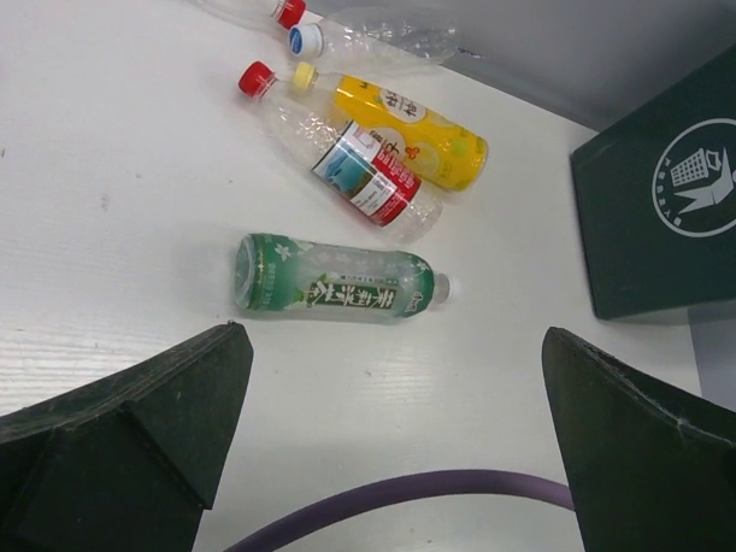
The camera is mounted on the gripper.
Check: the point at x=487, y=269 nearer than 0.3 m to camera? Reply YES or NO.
NO.

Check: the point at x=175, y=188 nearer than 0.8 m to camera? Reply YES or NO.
YES.

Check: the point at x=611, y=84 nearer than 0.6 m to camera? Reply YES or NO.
NO.

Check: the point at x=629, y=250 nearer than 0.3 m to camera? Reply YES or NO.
NO.

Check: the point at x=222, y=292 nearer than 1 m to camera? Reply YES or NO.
YES.

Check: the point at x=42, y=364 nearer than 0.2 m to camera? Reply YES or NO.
NO.

